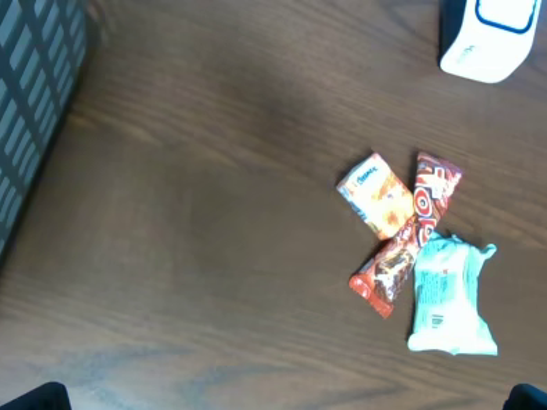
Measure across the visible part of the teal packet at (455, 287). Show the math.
Physical span ≈ 11.9 cm
Edges: (451, 353), (459, 240)
Apparent span = sqrt((459 - 451)^2 + (353 - 240)^2) = 113 px
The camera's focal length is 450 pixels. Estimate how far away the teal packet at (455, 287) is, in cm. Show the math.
Depth = focal length * physical span / apparent span = 450 * 11.9 / 113 = 47.4 cm
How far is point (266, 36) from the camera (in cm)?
48.2
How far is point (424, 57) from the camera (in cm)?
52.9
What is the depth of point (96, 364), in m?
0.38
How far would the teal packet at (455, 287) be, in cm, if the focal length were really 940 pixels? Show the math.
Depth = focal length * physical span / apparent span = 940 * 11.9 / 113 = 99.0 cm
